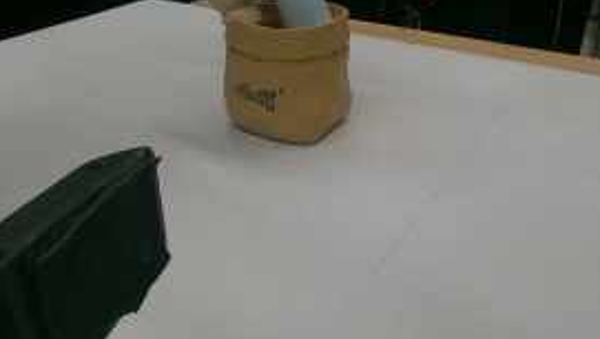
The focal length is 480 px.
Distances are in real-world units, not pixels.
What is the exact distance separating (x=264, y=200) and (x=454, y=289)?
113 millimetres

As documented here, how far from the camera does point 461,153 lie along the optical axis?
28.7 cm

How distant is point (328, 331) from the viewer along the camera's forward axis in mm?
191

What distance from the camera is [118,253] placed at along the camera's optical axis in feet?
0.25

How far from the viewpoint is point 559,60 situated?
432mm

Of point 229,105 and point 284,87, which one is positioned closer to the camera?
point 284,87

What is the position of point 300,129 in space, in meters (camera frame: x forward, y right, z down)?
(0.303, 0.001, -0.025)

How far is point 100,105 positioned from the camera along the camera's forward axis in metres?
0.39

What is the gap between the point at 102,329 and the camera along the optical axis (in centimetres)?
7.3

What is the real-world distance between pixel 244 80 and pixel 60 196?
0.24 metres

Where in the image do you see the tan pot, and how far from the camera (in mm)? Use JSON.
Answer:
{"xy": [291, 72], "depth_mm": 285}

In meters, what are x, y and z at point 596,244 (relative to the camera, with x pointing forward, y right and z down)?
(0.211, 0.139, 0.036)

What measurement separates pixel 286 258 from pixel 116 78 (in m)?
0.28

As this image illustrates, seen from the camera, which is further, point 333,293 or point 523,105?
point 523,105

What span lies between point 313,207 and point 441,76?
19.6 centimetres

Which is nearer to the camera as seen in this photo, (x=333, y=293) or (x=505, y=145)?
(x=333, y=293)

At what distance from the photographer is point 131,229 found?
7.9cm

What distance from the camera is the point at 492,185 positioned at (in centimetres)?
25.8
